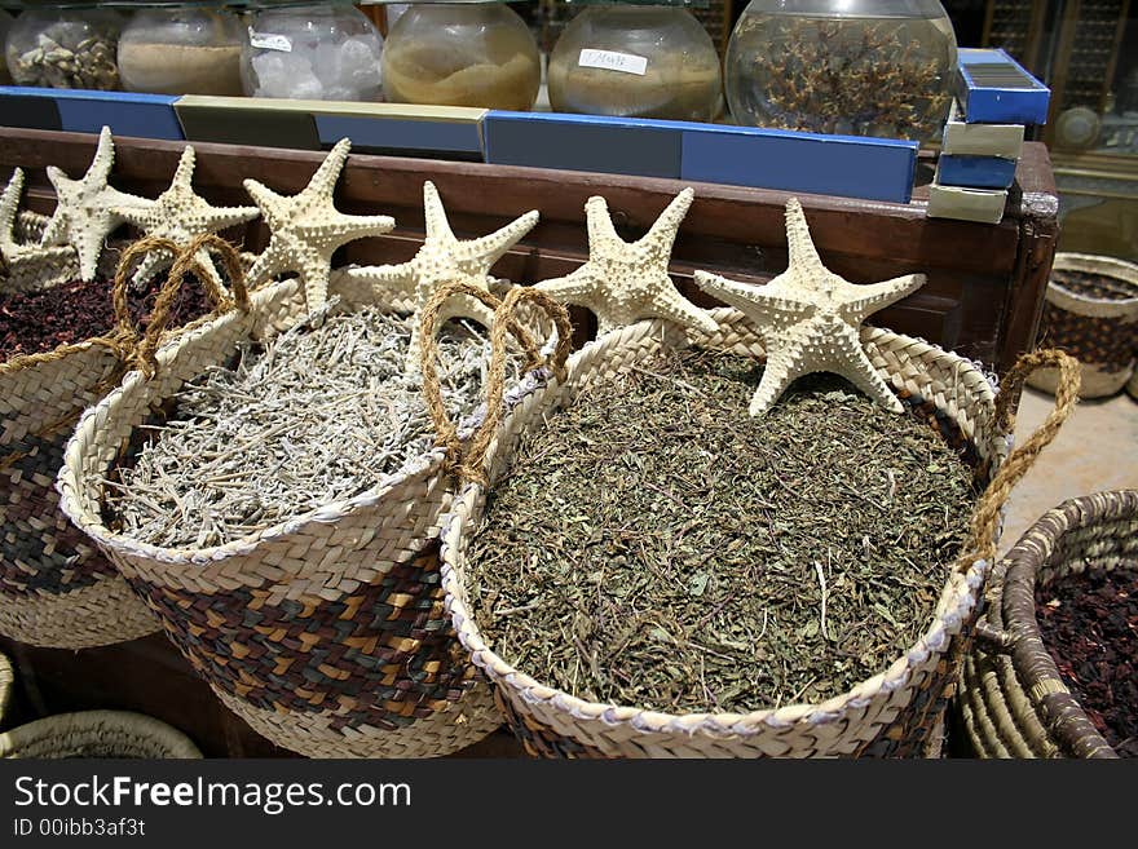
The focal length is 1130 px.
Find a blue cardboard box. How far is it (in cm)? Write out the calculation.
Location: (705, 154)
Edge pixels: (484, 131), (914, 169)
Apparent size = sqrt((914 - 484)^2 + (169 - 131)^2) = 432 px
Actual size: about 40.3 cm
Depth = focal length * actual size / apparent size = 1130 * 40.3 / 432 = 105.4 cm
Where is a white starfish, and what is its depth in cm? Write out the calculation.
Location: (810, 319)
Edge pixels: (696, 273), (900, 402)
Apparent size = sqrt((900 - 696)^2 + (402 - 273)^2) = 241 px
Actual size: about 21.2 cm
Depth = focal length * actual size / apparent size = 1130 * 21.2 / 241 = 99.4 cm
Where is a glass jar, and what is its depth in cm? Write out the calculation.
Location: (181, 52)
Edge pixels: (119, 52), (239, 52)
Apparent size = 239 - 119 = 120 px
Actual size: about 14.4 cm
Depth = focal length * actual size / apparent size = 1130 * 14.4 / 120 = 135.6 cm
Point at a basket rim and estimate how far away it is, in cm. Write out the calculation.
Location: (708, 723)
Edge pixels: (451, 618), (975, 606)
Apparent size = sqrt((975 - 451)^2 + (618 - 606)^2) = 524 px
Actual size: about 33.6 cm
Depth = focal length * actual size / apparent size = 1130 * 33.6 / 524 = 72.5 cm
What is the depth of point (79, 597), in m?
1.091
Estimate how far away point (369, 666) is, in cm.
89.6
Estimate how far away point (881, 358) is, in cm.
100.8
